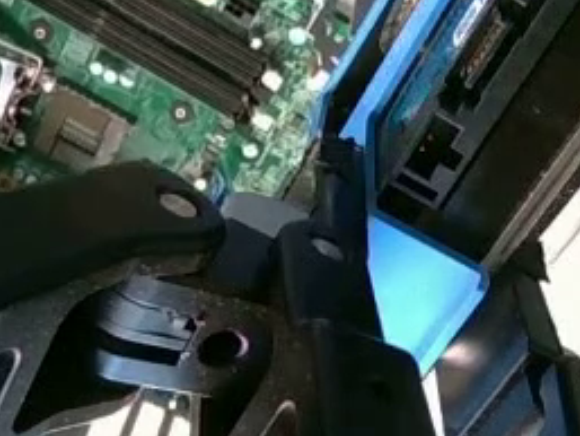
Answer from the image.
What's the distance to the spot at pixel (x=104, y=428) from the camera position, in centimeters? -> 49.5 centimeters or so.
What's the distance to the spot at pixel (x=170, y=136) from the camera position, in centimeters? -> 46.3 centimeters or so.
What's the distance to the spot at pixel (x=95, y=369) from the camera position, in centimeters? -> 10.6 centimeters or so.
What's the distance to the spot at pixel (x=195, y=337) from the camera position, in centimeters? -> 10.9 centimeters or so.
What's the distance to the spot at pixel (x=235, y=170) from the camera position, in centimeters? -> 46.7 centimeters or so.
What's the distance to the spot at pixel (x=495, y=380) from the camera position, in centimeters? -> 13.2 centimeters or so.
